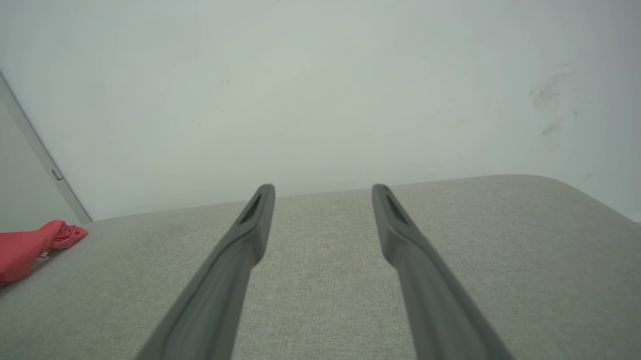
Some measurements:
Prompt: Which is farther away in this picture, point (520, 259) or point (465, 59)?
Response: Point (465, 59), it's more distant.

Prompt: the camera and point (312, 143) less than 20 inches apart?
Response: no

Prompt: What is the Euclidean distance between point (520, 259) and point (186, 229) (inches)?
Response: It comes to 19.8 inches.

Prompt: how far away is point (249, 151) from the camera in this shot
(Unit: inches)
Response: Roughly 25.9 inches from the viewpoint.

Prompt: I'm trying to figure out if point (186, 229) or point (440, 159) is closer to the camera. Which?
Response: The closer one is point (186, 229).

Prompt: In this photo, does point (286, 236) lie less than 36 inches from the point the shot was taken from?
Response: yes

